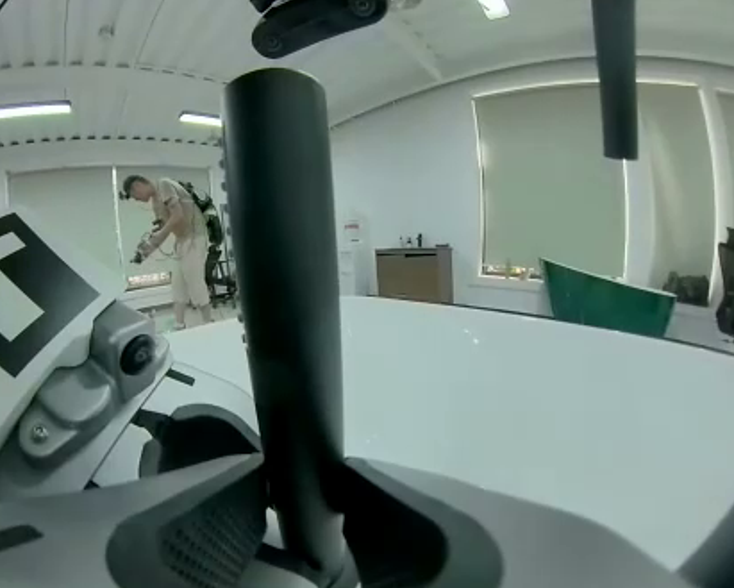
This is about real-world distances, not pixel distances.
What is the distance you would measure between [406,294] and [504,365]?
275.4 centimetres

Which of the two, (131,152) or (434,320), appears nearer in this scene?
(434,320)

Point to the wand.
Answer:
[283, 315]

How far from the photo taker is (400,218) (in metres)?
3.685

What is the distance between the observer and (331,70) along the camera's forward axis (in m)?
2.724

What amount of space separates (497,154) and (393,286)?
201.1 cm

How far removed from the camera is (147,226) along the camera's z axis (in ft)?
11.505

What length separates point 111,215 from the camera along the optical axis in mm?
3031

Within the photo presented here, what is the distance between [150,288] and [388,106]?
4.617m

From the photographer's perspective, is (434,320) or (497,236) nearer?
(434,320)

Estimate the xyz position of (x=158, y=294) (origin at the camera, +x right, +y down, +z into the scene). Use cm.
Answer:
(-346.7, -6.7, 363.2)

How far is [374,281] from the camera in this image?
162.75 inches

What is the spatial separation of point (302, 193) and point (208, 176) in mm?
5439

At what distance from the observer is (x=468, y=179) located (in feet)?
10.467

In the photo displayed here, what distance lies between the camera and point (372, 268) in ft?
13.492

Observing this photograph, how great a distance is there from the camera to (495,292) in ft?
10.444

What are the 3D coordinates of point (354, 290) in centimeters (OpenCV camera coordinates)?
(-17.9, -5.4, 397.1)
